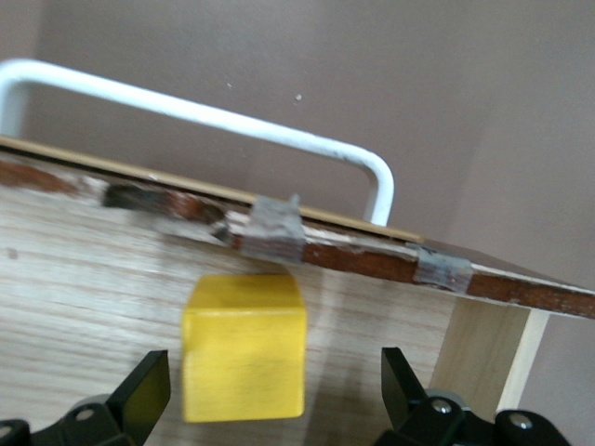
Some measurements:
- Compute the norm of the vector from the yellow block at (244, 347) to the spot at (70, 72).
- Roughly 4.9 inches in a straight line.
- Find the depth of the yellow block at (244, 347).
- Depth: 5.6 inches.
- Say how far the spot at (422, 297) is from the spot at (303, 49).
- roughly 8.1 inches
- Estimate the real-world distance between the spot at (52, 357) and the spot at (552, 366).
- roughly 17.4 inches
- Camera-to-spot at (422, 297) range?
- Roughly 7.9 inches.
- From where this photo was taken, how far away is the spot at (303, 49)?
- Looks like 11.0 inches.
